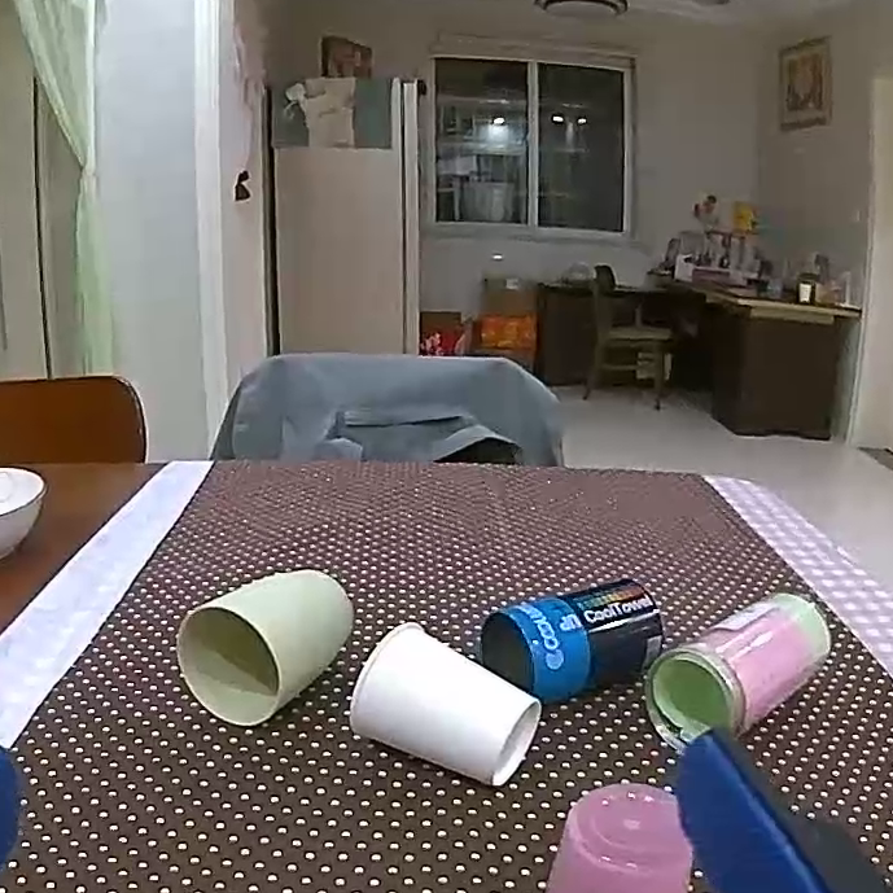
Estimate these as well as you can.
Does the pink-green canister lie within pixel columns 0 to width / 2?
No.
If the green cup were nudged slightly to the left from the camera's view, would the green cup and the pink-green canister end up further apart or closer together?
Further apart.
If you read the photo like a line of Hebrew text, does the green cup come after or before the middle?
After.
